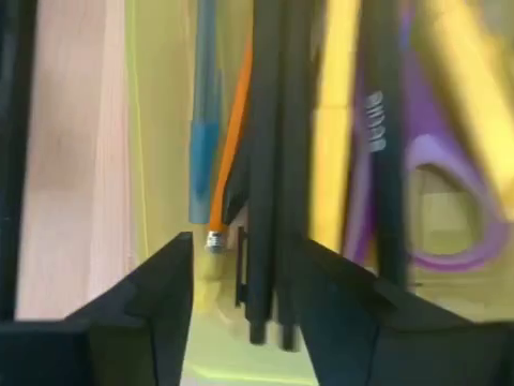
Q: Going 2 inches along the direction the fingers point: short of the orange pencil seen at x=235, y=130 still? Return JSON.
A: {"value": false}
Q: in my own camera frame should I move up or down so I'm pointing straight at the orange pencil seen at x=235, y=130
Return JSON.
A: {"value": "up"}
